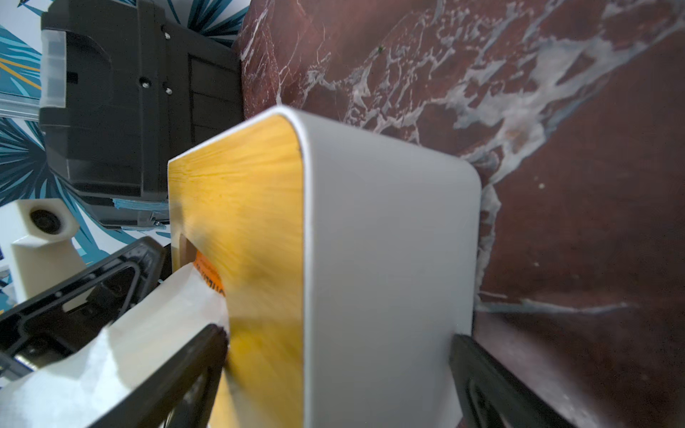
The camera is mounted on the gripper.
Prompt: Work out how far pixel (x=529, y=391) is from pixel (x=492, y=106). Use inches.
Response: 3.9 inches

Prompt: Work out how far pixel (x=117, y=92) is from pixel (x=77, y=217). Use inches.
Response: 17.4 inches

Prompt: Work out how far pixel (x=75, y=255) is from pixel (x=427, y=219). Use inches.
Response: 10.4 inches

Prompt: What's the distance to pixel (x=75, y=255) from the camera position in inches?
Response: 7.5 inches

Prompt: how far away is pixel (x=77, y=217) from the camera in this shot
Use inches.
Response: 20.0 inches

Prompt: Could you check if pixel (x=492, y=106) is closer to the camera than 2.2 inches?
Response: Nope

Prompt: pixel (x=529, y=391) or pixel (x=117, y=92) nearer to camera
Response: Pixel (x=529, y=391)

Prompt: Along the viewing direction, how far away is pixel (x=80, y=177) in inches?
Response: 8.8 inches

